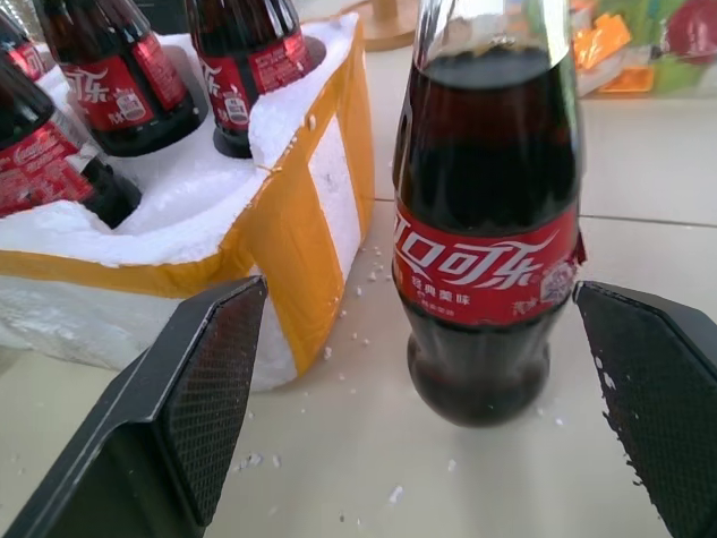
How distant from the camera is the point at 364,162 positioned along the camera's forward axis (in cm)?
23.7

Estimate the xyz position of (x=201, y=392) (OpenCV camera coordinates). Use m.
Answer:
(-0.024, 0.019, 0.067)

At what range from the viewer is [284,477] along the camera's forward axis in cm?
18.1

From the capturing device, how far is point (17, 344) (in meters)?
0.23

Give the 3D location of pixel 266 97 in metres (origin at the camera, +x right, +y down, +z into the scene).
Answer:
(-0.039, -0.074, 0.191)

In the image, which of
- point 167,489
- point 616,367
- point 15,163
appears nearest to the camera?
point 167,489

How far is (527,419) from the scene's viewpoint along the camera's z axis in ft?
0.60

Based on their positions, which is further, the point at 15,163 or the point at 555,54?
the point at 15,163

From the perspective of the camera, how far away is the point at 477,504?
6.49 inches

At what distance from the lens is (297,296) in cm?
17.5

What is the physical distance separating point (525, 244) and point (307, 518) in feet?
0.43

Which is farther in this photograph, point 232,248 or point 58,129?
point 58,129

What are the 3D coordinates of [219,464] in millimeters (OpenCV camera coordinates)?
(-23, 32, 72)

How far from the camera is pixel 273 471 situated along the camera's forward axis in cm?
18.3

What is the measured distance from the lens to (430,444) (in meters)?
0.18

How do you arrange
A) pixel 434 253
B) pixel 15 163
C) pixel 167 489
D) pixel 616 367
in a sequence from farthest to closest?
pixel 15 163
pixel 434 253
pixel 616 367
pixel 167 489

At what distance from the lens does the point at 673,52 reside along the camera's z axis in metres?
0.30

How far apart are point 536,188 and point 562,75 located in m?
0.03

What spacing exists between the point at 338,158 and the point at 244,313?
127 millimetres

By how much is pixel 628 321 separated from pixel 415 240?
0.181 ft

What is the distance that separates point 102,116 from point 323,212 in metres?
0.13

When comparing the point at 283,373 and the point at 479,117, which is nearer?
the point at 479,117
